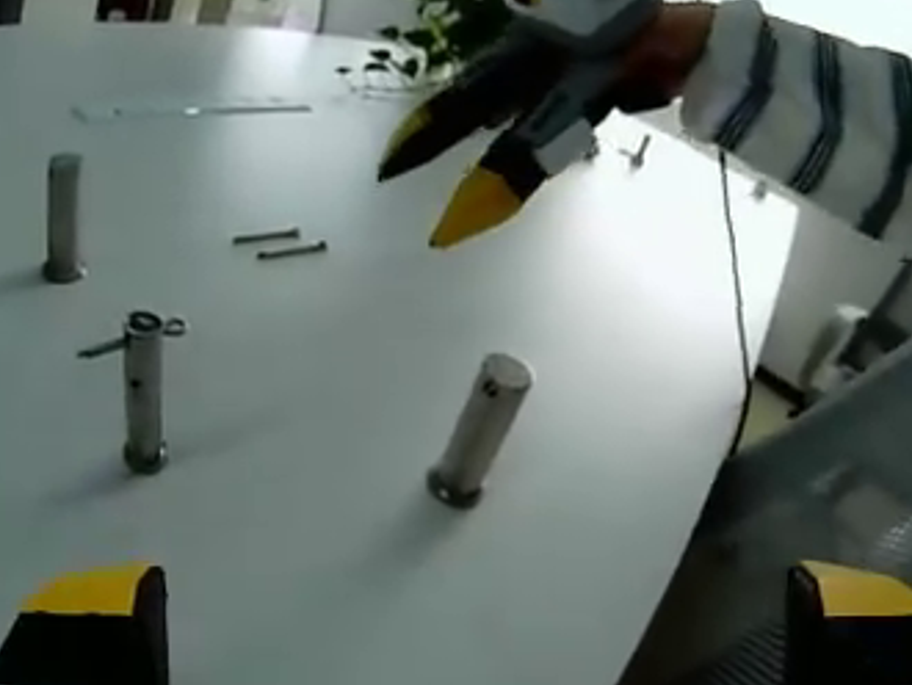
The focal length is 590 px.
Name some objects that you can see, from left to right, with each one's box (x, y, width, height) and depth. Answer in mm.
1. metal cylindrical pin: [41, 152, 45, 132], 254 mm
2. metal cylindrical pin: [124, 312, 45, 163], 188 mm
3. metal cylindrical pin: [426, 354, 107, 154], 206 mm

